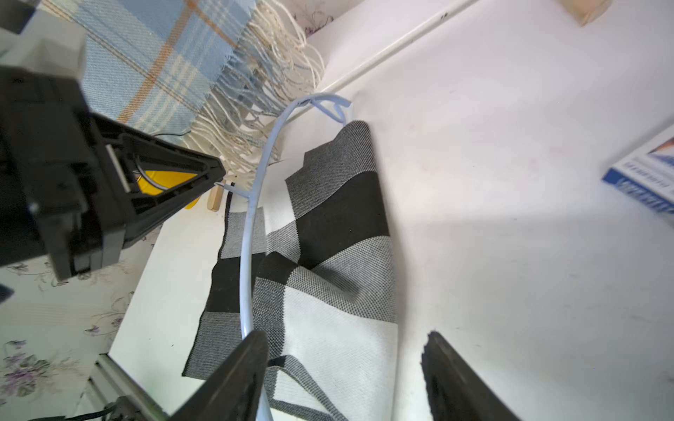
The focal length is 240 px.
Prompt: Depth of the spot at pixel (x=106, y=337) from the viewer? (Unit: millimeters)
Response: 553 mm

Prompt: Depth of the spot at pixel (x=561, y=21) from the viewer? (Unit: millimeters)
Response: 232 mm

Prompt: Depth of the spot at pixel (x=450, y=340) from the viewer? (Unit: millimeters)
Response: 187 mm

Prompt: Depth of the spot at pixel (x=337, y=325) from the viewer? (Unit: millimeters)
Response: 183 mm

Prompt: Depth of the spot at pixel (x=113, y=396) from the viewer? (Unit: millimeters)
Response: 440 mm

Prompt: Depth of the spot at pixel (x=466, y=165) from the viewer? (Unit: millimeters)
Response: 232 mm

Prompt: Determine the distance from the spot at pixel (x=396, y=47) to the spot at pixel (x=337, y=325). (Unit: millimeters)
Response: 354 mm

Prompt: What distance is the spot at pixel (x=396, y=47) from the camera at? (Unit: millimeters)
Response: 343 mm

